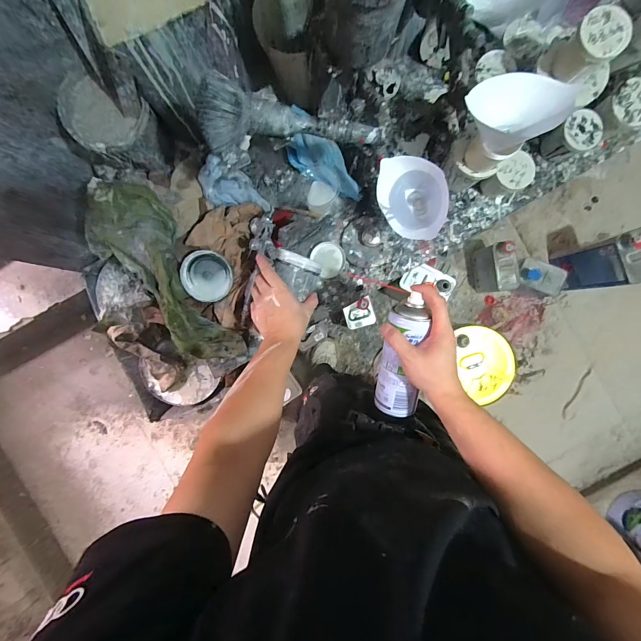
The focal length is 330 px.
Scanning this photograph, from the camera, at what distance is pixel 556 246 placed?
1.262m

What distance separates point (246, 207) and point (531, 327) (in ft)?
3.910

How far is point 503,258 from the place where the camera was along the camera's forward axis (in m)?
1.111

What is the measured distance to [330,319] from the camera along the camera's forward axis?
1342 millimetres

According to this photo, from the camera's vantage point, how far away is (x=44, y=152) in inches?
24.02

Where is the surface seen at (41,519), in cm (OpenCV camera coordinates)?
(-123.3, 87.7, 144.0)

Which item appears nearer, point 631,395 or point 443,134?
point 443,134

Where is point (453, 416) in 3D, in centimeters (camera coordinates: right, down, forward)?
(16.4, 11.9, 40.2)

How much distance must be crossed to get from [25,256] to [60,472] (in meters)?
1.038

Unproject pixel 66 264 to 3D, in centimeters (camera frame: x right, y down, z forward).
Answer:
(-74.7, -16.3, 95.8)

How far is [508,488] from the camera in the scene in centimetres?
35.4

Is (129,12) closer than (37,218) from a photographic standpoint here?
Yes

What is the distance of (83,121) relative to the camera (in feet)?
1.768

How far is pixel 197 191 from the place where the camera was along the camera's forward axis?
0.615 metres

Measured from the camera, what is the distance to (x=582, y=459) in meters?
1.248

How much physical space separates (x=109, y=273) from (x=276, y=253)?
0.709m

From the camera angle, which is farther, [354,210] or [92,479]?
[92,479]

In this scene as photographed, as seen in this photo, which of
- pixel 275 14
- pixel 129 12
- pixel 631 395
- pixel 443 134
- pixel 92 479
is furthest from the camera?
pixel 92 479

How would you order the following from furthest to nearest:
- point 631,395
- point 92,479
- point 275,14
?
point 92,479 → point 631,395 → point 275,14

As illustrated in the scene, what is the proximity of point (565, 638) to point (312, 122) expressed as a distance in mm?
520

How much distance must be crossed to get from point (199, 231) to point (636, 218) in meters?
1.535

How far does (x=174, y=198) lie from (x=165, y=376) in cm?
62.4

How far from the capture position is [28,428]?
142.7 cm
